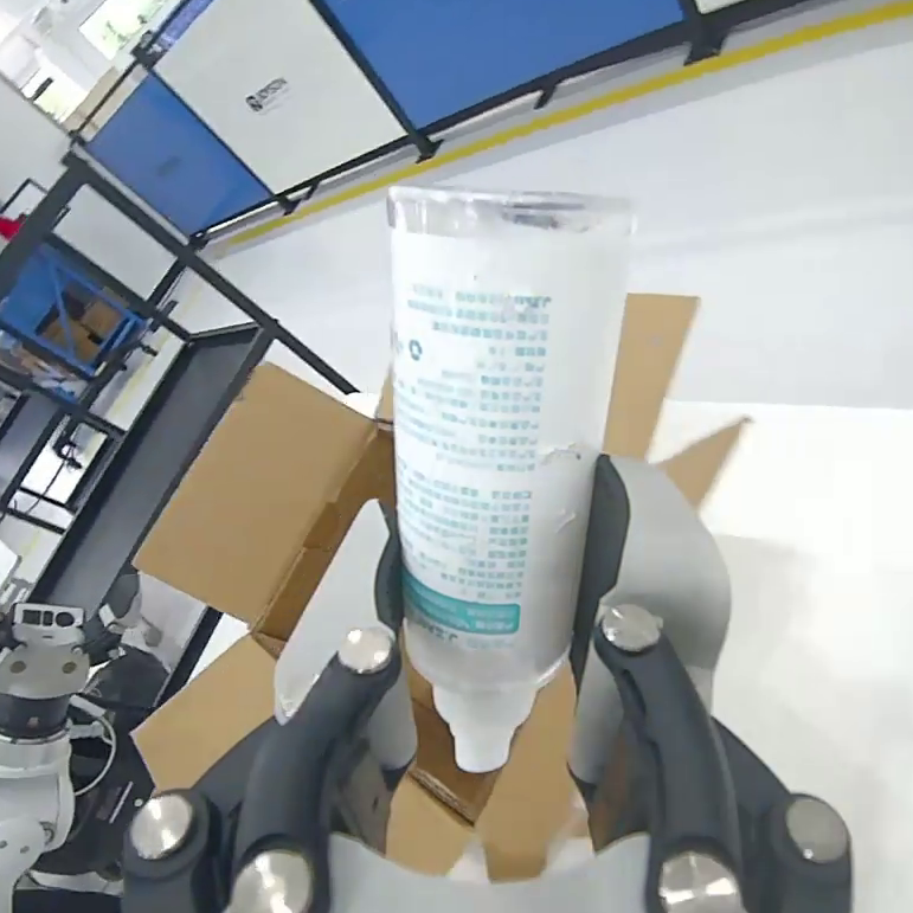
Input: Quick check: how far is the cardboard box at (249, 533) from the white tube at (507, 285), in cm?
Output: ~51.6 cm
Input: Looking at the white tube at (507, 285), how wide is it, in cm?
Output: About 3.4 cm across.
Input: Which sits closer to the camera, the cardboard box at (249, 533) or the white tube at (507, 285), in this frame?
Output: It looks like the white tube is nearer.
